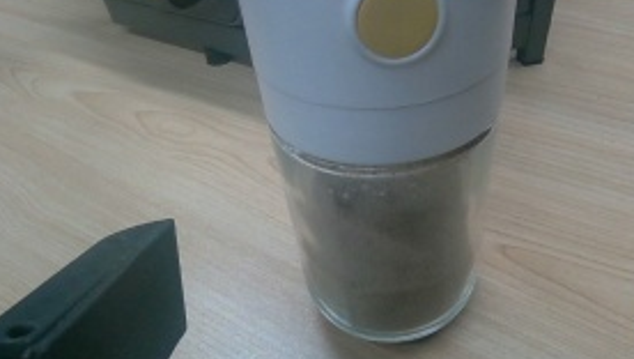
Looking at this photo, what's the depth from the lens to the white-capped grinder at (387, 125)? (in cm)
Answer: 9.8 centimeters
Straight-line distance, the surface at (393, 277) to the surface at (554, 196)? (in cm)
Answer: 10.7 centimeters
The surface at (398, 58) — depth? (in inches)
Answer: 3.5 inches
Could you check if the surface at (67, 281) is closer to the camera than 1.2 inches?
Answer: no
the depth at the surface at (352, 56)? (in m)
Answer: 0.089 meters
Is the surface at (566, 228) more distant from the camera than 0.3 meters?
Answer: no
